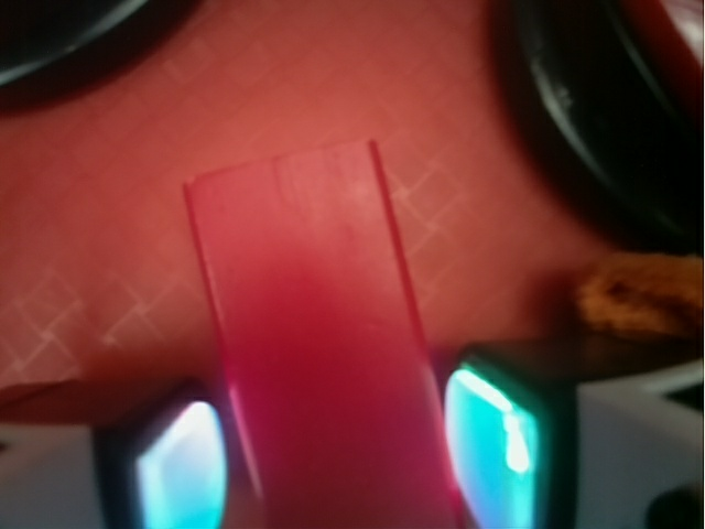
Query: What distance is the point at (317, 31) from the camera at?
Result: 7.2 cm.
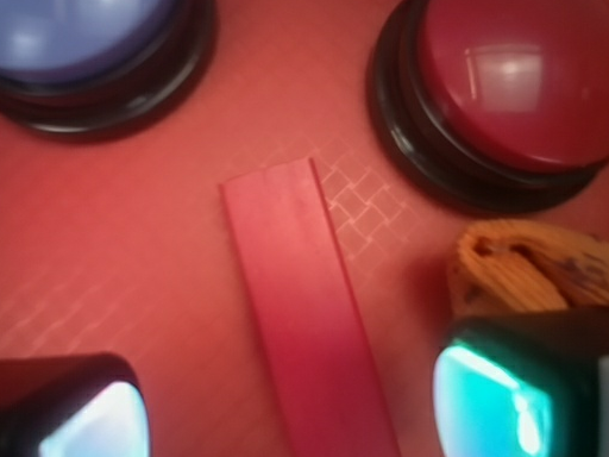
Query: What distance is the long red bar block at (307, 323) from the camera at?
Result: 11.0 cm.
